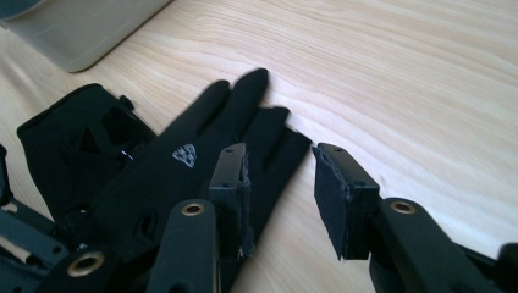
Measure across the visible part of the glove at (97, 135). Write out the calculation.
True size ≈ 9.6 cm
Edge pixels: (36, 185), (131, 109)
Size in pixels = sqrt((131 - 36)^2 + (185 - 109)^2) = 122 px
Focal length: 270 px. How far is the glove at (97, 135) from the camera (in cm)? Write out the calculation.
Distance from the camera = focal length * true size / size in pixels = 270 * 9.6 / 122 = 21.2 cm
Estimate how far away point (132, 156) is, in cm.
20.2
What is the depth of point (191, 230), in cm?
6.2
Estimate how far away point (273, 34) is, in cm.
25.7
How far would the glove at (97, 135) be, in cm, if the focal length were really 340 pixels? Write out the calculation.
Distance from the camera = focal length * true size / size in pixels = 340 * 9.6 / 122 = 26.8 cm
